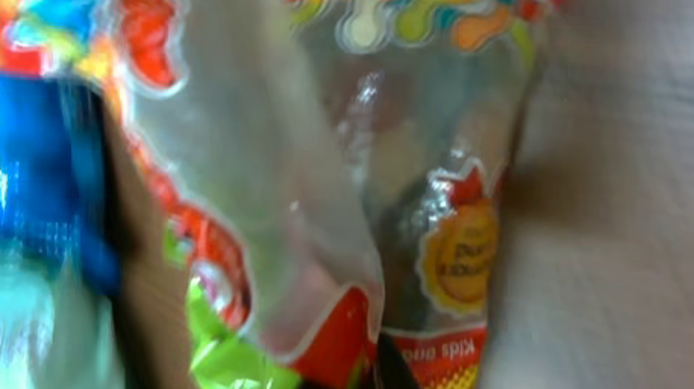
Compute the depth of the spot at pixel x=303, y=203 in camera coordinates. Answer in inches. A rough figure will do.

3

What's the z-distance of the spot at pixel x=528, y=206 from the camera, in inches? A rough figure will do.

4

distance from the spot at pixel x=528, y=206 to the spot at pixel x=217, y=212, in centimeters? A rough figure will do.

7

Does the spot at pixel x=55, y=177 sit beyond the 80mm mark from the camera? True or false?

True

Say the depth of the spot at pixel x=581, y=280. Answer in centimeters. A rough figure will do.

11

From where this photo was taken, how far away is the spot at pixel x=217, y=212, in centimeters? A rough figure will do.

8

